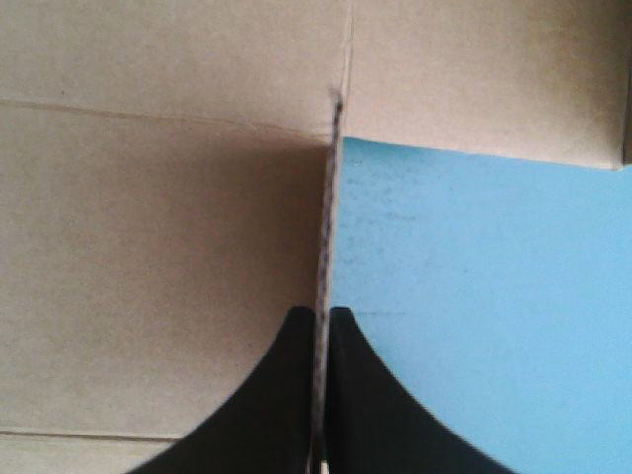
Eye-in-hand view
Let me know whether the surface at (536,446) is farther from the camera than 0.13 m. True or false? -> True
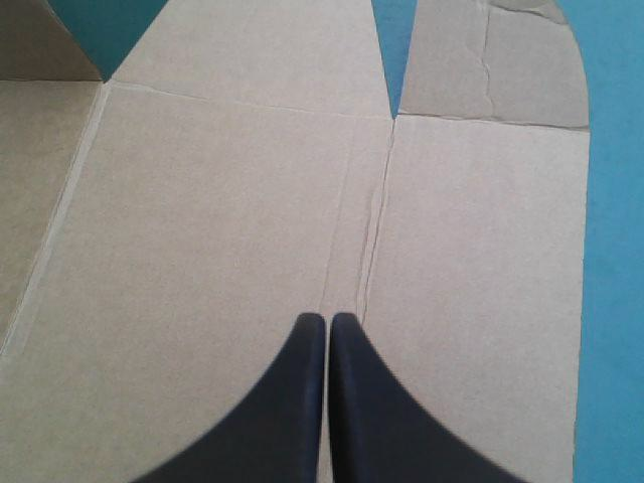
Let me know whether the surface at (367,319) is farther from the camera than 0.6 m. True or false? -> False
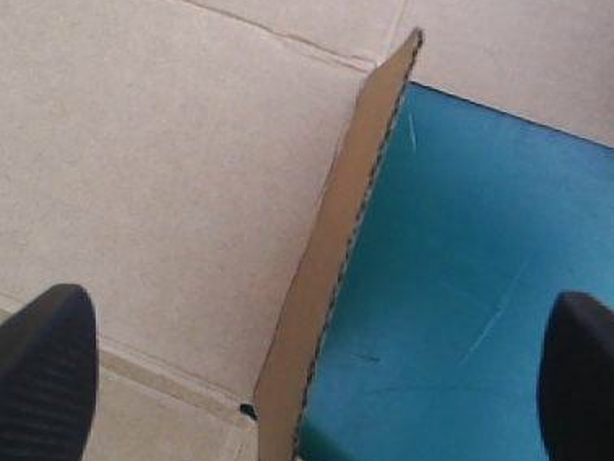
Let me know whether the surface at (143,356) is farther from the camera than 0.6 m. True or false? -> False
